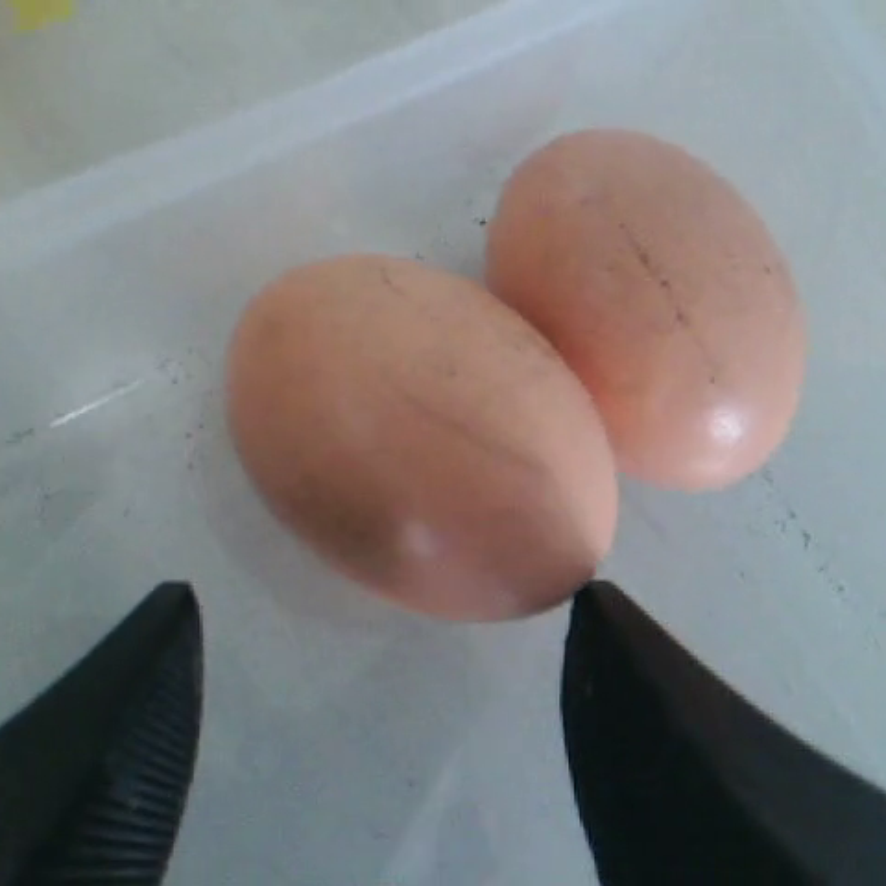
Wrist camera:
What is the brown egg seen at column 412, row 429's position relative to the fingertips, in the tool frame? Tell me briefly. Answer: I'd say 0 centimetres right, 3 centimetres up and 0 centimetres forward.
